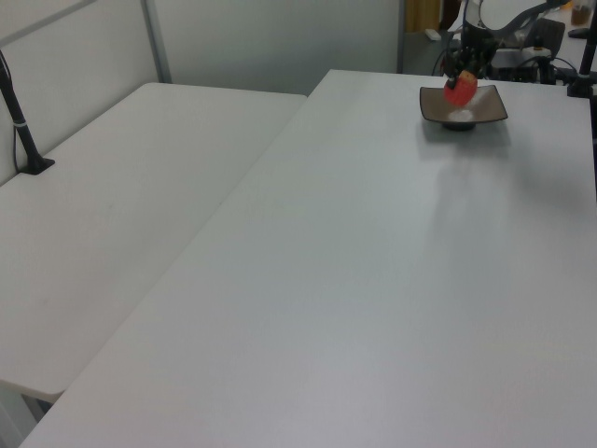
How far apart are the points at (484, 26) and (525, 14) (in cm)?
8.5
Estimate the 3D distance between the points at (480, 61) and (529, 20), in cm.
24.6
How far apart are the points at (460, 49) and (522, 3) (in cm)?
27.3
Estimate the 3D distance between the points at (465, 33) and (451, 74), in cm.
9.6
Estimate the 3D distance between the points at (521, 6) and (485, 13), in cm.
7.1
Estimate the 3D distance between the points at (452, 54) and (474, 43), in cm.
5.3
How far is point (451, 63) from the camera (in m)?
1.308
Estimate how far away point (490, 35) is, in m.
1.256
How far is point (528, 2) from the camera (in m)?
1.030
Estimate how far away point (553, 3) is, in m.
1.002
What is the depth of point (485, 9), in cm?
108.9
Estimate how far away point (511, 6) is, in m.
1.053
